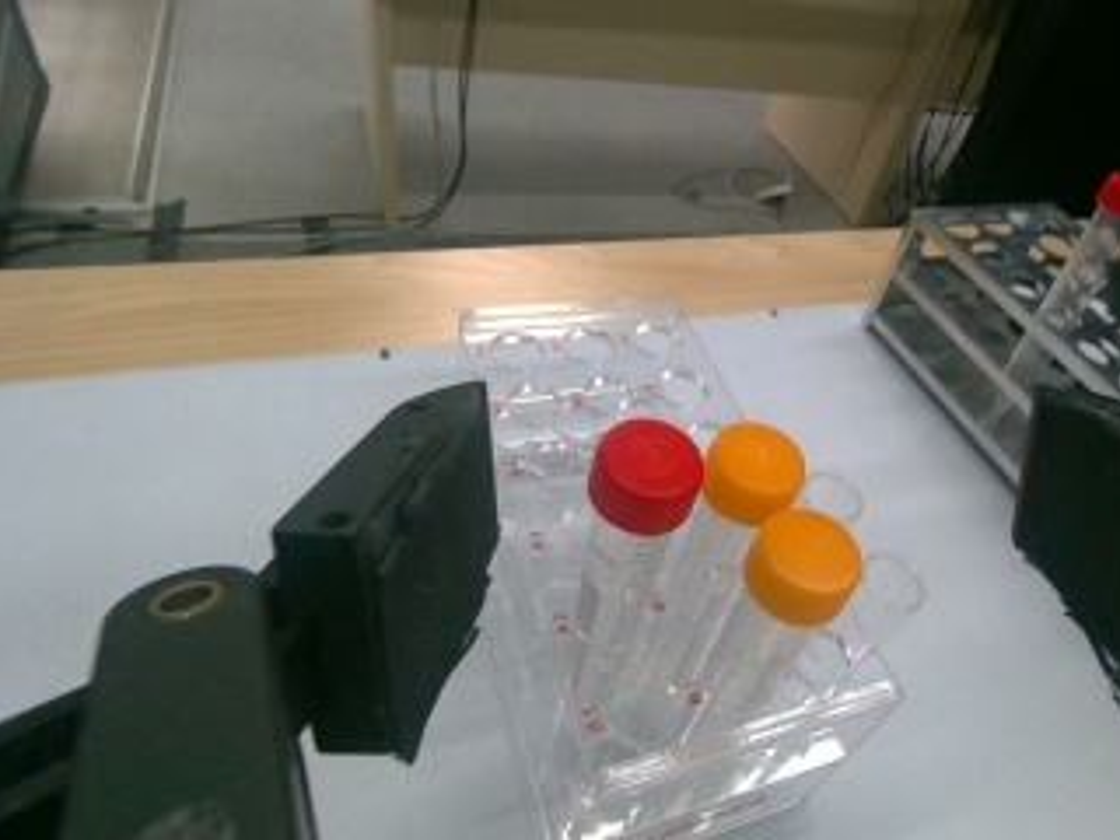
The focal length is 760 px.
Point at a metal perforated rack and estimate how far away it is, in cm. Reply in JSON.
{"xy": [981, 253], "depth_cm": 35.5}
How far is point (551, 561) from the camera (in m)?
0.190
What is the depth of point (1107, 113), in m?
1.243
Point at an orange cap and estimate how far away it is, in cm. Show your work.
Position in the image: (806, 568)
Opposite edges: (777, 618), (827, 518)
Apparent span = √((827 − 777)² + (618 − 518)²) = 112 px
Real span ≈ 2.1 cm
Depth = focal length × real span ÷ apparent span = 760 × 2.1 ÷ 112 = 14.2 cm
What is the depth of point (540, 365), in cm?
23.9
